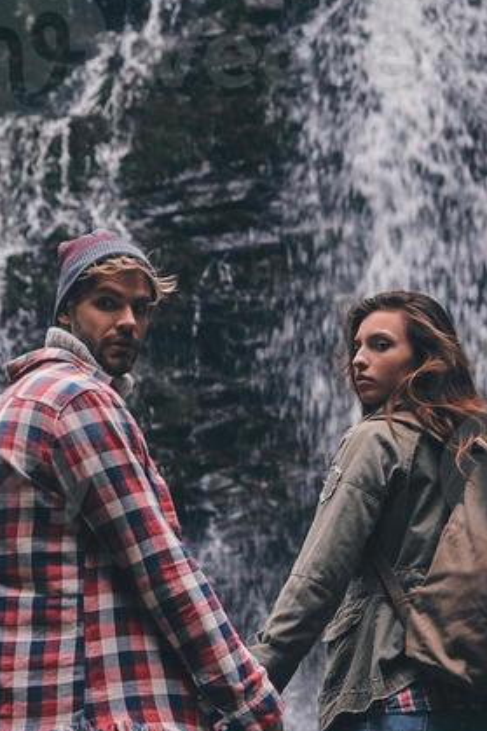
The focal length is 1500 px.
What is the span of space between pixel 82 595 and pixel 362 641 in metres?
0.64

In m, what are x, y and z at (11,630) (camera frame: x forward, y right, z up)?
(3.03, -0.47, -0.53)

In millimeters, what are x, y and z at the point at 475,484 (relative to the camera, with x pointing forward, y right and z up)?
(3363, 525, -268)

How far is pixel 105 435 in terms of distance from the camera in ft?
10.1

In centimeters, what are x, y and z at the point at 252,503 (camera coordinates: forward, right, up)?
(917, 5, -84)

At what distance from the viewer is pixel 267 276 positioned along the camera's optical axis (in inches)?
383

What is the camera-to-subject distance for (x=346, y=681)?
3.24 meters

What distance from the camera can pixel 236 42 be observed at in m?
10.7

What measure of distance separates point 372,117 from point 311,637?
278 inches

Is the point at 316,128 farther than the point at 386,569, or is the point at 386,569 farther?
the point at 316,128

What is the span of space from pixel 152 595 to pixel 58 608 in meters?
0.20

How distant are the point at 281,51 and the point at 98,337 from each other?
7.52m

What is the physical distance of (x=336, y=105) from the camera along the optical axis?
1011 centimetres

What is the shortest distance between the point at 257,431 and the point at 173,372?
2.22 feet

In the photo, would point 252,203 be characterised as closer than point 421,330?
No

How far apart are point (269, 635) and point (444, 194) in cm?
662

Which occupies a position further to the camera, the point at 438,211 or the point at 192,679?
the point at 438,211

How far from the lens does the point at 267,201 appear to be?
994cm

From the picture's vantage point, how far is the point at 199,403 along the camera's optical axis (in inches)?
373

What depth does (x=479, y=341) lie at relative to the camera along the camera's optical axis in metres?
9.08

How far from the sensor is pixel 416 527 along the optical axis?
336 cm
